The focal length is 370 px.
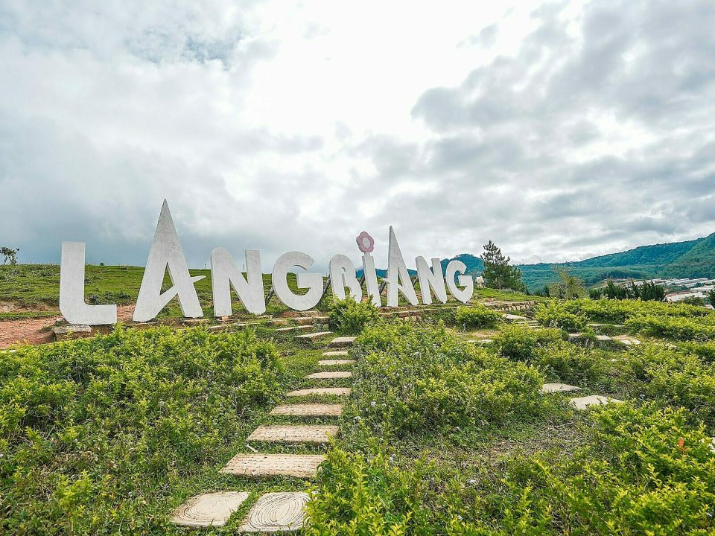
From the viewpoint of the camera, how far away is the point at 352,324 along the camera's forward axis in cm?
835

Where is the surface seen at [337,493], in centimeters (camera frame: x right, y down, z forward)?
(-13, 137, 223)

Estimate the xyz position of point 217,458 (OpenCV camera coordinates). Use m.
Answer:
(-1.34, 1.81, 3.40)

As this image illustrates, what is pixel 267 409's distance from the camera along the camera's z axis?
4420 mm

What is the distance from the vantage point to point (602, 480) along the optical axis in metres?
2.55

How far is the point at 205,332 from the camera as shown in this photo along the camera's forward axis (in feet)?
18.9

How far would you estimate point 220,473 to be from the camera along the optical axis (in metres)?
3.14

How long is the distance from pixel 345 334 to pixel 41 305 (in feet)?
27.9

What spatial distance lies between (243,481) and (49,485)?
4.71ft

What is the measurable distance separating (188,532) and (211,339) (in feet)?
11.4

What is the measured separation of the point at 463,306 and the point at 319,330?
4959 millimetres

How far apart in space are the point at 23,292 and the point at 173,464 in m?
10.7

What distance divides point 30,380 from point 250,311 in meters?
5.40

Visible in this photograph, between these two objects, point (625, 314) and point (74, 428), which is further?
point (625, 314)

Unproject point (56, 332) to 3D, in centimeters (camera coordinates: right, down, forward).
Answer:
(-600, 130, 686)

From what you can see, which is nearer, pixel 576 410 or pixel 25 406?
pixel 25 406

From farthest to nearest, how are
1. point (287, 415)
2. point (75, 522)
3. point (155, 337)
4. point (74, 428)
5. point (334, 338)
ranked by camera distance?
point (334, 338), point (155, 337), point (287, 415), point (74, 428), point (75, 522)

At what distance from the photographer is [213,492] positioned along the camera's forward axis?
2914 mm

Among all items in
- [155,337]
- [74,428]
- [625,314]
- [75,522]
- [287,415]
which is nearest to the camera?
[75,522]

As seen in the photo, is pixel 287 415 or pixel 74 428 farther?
pixel 287 415

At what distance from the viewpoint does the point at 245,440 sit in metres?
3.75

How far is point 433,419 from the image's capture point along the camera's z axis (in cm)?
398

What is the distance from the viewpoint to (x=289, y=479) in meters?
3.04
